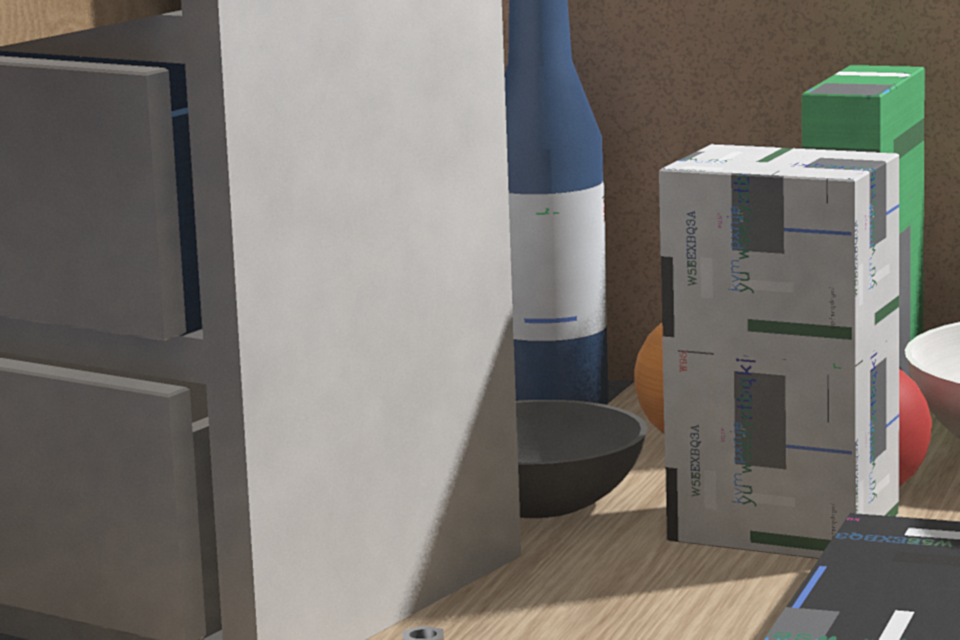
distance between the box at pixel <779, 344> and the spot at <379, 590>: 0.20 m
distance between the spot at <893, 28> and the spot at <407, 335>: 0.40 m
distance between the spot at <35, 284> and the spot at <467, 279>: 0.18 m
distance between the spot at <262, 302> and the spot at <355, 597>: 0.14 m
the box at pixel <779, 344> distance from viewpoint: 1.10 m
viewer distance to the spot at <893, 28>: 1.33 m
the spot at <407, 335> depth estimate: 1.04 m
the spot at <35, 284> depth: 0.99 m
